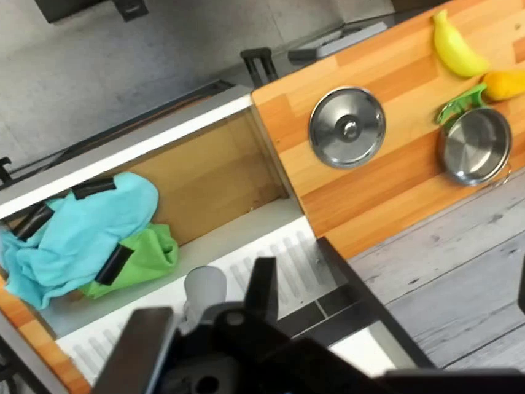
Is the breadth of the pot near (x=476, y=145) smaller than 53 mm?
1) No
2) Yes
1) No
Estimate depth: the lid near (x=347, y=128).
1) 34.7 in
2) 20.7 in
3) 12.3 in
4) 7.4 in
2) 20.7 in
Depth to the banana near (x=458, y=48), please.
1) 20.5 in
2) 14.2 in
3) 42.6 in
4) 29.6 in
1) 20.5 in
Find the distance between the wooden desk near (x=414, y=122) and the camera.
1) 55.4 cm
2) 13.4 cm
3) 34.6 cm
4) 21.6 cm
1) 55.4 cm
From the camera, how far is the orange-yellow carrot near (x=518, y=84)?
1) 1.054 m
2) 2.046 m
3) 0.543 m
3) 0.543 m
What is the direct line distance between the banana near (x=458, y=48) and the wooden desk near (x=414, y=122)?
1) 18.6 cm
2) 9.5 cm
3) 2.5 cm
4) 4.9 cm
2) 9.5 cm
